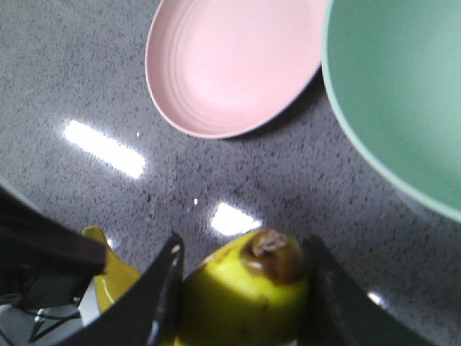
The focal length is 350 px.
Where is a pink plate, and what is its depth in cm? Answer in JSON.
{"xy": [229, 61], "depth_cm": 33.6}
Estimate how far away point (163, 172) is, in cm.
35.4
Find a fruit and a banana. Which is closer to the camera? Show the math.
Fruit: pixel (119, 277), depth ≈ 21.1 cm
Banana: pixel (243, 297), depth ≈ 8.4 cm
Compare the depths: 8.4 < 21.1
Closer: banana
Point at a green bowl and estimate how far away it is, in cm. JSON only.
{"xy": [391, 61], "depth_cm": 22.3}
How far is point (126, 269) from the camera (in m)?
0.221
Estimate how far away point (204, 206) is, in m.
0.322
